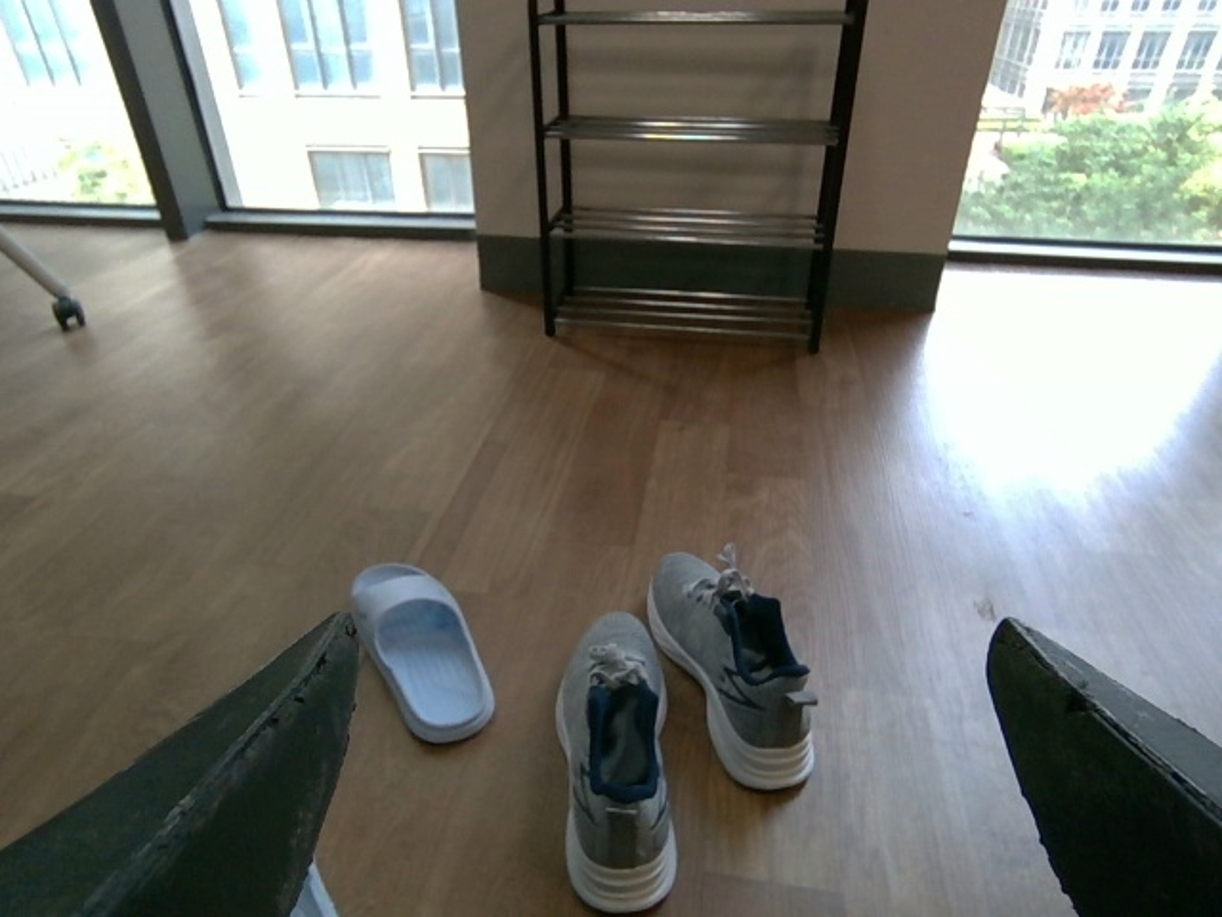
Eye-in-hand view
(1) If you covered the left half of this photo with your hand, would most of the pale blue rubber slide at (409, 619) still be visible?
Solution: no
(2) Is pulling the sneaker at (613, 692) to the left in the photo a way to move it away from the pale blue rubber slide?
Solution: no
